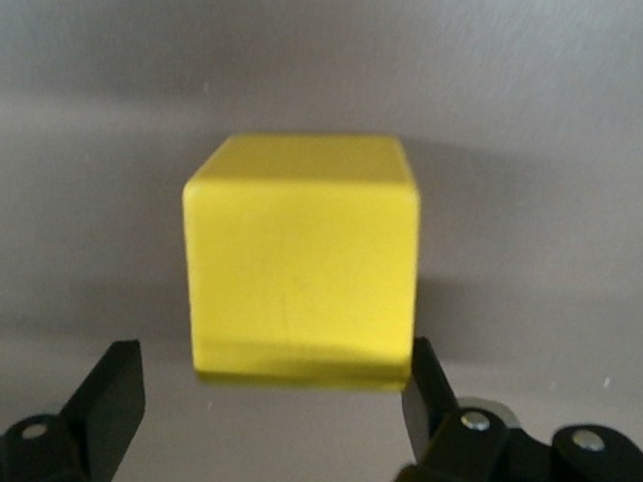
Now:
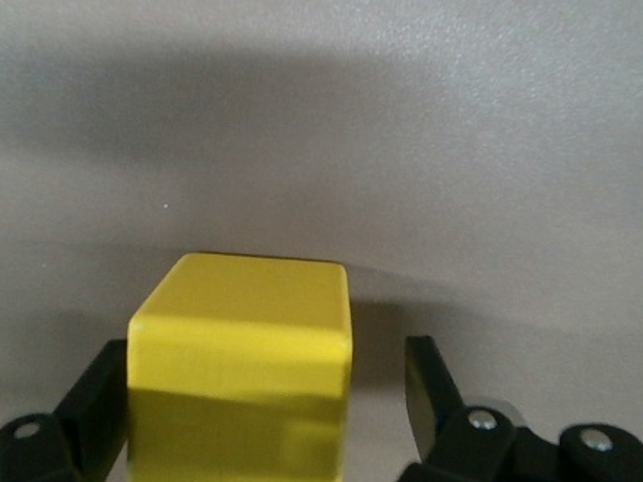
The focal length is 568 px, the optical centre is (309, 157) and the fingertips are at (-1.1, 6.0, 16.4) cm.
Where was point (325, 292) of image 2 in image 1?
[381, 155]
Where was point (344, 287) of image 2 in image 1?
[399, 151]
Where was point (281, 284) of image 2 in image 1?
[334, 152]
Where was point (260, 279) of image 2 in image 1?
[313, 150]
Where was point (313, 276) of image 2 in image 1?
[366, 145]
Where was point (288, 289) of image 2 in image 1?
[344, 156]
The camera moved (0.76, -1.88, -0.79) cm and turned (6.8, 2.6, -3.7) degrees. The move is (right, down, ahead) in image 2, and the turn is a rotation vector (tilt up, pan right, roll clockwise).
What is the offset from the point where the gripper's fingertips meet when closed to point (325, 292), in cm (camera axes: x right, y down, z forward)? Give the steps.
Match in image 1: (381, 155)
Lens distortion: small
Corrected for the turn = (381, 155) rotated by (-6.8, -2.6, 3.7) degrees = (353, 226)
Parallax in y = 226 - 292 = -66 px
Pixels from centre = 226 - 157 = 69 px
Depth = (focal length · move down - pixels from centre · move ahead) / parallax = (568 · (-1.88) - 69 · (-0.79)) / (-66) = (-1067.84 - (-54.51)) / (-66) = -1013.33 / (-66) = 15.4 cm
Right of the camera = (x - centre x) · depth / focal length = (325 - 309) · 15.4 / 568 = 0.4 cm
Down from the camera = (y - centre y) · depth / focal length = (292 - 157) · 15.4 / 568 = 3.7 cm
From the fingertips = (right, down, depth) - fingertips = (0.4, 3.7, 15.4) - (-1.1, 6.0, 16.4) = (1.5, -2.3, -1.0) cm
Would the fingertips close on that exact spot? no
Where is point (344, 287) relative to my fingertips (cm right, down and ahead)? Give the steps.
Match in image 1: (399, 151)
Lens distortion: small
Corrected for the turn = (399, 151) rotated by (-6.8, -2.6, 3.7) degrees = (371, 223)
Parallax in y = 223 - 287 = -64 px
Pixels from centre = 223 - 157 = 66 px
Depth = (focal length · move down - pixels from centre · move ahead) / parallax = (568 · (-1.88) - 66 · (-0.79)) / (-64) = (-1067.84 - (-52.14)) / (-64) = -1015.7 / (-64) = 15.9 cm
Right of the camera = (x - centre x) · depth / focal length = (344 - 309) · 15.9 / 568 = 1.0 cm
Down from the camera = (y - centre y) · depth / focal length = (287 - 157) · 15.9 / 568 = 3.6 cm
From the fingertips = (right, down, depth) - fingertips = (1.0, 3.6, 15.9) - (-1.1, 6.0, 16.4) = (2.1, -2.4, -0.5) cm
Would the fingertips close on that exact spot? no
